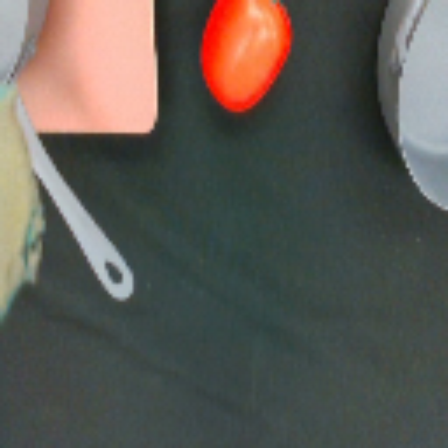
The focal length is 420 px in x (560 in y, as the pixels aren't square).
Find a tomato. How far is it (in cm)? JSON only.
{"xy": [243, 50], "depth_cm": 25.1}
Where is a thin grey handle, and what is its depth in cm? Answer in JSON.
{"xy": [78, 218], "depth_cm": 23.1}
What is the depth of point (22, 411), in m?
0.383
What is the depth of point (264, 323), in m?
0.361
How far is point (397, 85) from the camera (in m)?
0.248
